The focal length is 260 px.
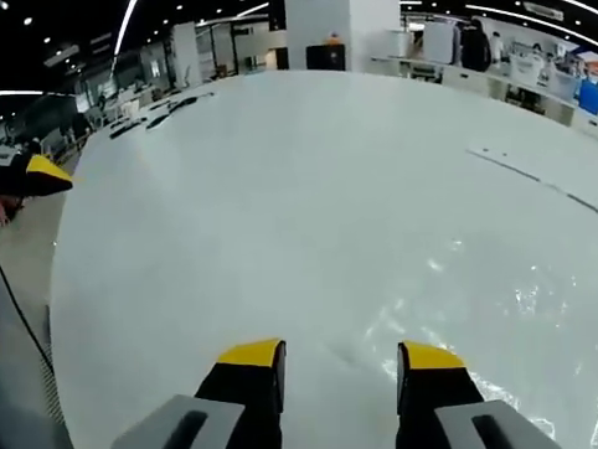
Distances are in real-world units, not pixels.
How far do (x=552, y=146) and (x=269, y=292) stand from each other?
671mm

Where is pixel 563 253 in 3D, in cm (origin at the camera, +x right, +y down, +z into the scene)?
(27.1, 3.3, 16.7)

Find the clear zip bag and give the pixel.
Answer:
(522, 306)

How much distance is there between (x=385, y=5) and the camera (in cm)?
190.9

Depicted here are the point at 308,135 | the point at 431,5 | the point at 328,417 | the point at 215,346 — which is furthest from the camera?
the point at 431,5

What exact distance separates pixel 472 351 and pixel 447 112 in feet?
2.026

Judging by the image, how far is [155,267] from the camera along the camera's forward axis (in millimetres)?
230

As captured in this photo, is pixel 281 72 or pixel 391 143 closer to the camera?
pixel 391 143

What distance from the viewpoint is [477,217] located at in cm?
23.2

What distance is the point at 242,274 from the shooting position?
8.41 inches

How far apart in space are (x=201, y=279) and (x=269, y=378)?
155 mm

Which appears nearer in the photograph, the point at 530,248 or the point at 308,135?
the point at 530,248

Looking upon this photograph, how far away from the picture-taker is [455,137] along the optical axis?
1.344 ft

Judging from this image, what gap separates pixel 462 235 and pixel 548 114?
4.016m

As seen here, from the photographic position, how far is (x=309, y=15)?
2.071m

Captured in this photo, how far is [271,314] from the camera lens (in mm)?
181

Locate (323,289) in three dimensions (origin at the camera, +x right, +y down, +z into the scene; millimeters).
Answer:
(17, 49, 193)

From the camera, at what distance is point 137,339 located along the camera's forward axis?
0.552 ft
